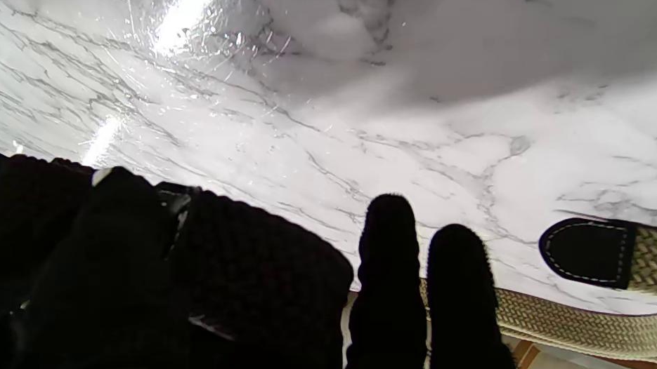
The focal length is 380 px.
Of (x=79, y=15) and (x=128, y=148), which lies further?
(x=128, y=148)

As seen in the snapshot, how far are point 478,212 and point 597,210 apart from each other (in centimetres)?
6.0

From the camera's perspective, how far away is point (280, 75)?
18.7 cm

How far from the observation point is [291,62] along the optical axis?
175 millimetres

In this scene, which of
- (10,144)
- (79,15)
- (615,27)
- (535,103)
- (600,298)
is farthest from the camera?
(10,144)

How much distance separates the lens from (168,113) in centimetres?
26.8

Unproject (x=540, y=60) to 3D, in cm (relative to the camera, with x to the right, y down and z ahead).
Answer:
(6.8, -3.9, 13.4)

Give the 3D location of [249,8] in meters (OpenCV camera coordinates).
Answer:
(-0.032, -0.069, 0.155)

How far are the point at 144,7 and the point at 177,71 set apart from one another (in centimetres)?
4.4

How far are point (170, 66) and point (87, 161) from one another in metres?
0.37

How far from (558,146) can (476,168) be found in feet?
0.13

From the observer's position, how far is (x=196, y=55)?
0.637ft

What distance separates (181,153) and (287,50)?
20.4 cm

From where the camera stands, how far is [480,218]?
249 millimetres

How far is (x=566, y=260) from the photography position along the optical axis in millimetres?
201

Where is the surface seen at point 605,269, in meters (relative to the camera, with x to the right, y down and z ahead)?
(0.132, 0.042, 0.193)

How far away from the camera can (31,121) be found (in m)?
0.42

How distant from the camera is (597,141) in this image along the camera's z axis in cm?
15.8

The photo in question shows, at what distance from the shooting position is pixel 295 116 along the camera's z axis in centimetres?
21.5

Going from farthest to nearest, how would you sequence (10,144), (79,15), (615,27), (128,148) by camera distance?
(10,144)
(128,148)
(79,15)
(615,27)

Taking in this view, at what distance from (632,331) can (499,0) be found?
0.970 feet

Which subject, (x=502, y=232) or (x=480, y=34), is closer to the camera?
(x=480, y=34)

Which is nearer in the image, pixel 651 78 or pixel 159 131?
pixel 651 78
